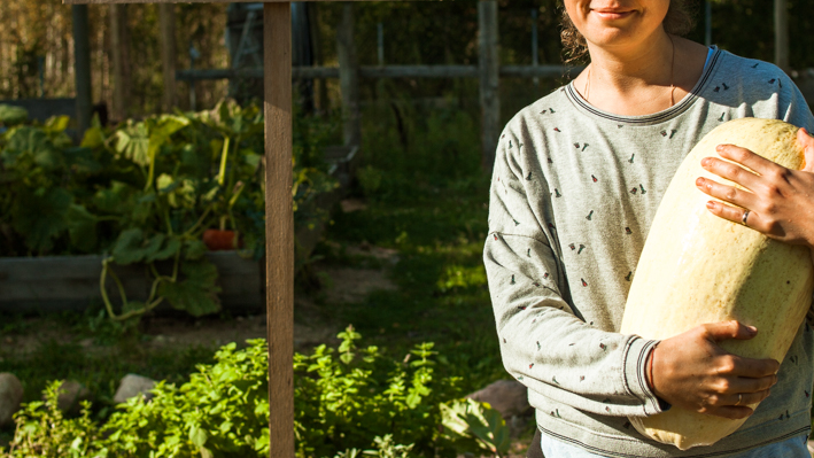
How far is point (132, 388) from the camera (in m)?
3.83
